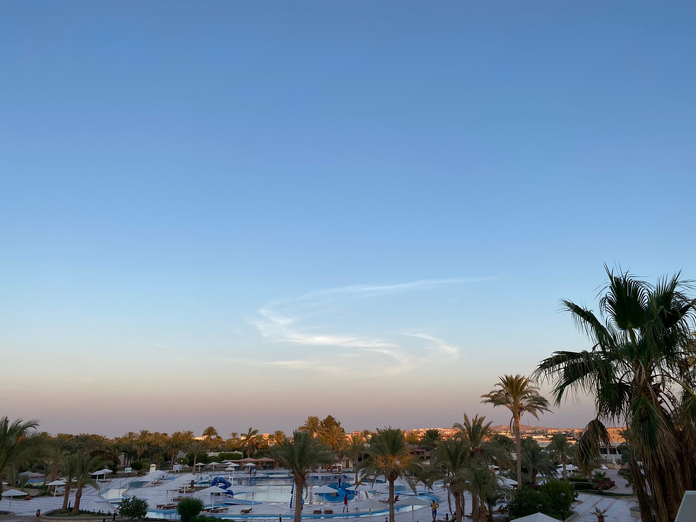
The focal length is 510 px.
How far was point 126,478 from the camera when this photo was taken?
61.8m

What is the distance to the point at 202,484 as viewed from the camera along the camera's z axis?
182 feet

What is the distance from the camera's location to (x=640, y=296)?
988cm

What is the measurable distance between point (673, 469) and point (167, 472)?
6869cm

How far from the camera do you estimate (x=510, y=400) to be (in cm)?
3834

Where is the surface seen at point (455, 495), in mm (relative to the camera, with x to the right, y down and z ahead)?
(5617, 12244, 26391)

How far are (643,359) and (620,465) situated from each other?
73.9m

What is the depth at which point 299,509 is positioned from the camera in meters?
25.3

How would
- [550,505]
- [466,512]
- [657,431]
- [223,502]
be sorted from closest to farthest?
[657,431] < [550,505] < [466,512] < [223,502]

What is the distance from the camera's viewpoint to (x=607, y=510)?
33.8 m

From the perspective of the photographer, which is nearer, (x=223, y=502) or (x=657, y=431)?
(x=657, y=431)

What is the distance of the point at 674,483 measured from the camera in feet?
29.8

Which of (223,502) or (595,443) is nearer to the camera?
(595,443)

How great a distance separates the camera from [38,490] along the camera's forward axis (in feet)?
159

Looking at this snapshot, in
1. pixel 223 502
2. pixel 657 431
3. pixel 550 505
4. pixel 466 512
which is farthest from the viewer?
pixel 223 502

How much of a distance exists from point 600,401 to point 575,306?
1.97 metres

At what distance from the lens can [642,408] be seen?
9.20 m

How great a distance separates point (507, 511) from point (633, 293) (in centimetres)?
2573

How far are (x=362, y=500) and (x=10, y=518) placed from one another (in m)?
22.0

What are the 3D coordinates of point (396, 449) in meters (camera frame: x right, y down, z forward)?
(2.77, 10.75, 28.89)

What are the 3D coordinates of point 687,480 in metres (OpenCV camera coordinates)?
(6.08, 3.94, 9.05)

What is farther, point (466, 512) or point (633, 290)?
point (466, 512)

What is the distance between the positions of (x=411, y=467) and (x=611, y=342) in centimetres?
2156
